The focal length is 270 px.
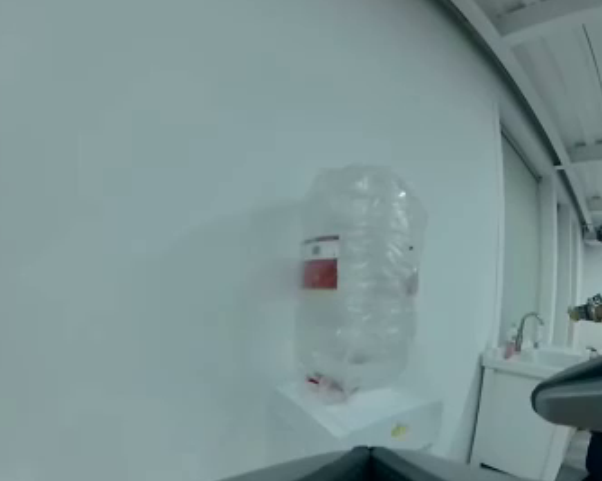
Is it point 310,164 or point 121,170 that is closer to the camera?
point 121,170

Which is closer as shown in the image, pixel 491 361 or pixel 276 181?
pixel 276 181

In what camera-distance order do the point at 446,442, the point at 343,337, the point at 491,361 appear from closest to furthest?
1. the point at 343,337
2. the point at 446,442
3. the point at 491,361

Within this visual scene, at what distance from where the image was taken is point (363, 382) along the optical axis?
0.473m

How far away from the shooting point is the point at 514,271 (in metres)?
1.763

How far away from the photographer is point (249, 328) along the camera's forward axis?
60.2cm

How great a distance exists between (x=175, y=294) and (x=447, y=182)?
3.500 ft

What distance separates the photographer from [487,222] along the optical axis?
123.8 centimetres

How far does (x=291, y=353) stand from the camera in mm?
639

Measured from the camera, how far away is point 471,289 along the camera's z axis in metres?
1.089

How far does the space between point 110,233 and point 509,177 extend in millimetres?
2513

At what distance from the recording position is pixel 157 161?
22.37 inches

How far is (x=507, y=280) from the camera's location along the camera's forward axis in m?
1.646

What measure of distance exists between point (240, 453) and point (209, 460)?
2.98 inches

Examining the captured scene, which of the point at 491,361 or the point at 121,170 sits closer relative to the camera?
the point at 121,170

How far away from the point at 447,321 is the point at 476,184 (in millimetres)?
727

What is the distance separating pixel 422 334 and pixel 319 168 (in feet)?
2.200

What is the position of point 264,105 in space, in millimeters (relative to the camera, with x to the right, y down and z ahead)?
(-99, -340, 697)

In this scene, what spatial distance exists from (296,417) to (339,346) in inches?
6.61

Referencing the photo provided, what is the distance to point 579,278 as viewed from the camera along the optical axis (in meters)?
2.731

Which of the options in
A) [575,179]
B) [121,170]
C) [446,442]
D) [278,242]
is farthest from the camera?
[575,179]

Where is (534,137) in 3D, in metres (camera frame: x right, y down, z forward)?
(2.029, -1.083, 1.959)

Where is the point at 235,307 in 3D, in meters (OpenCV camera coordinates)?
(-0.148, 0.142, 0.596)
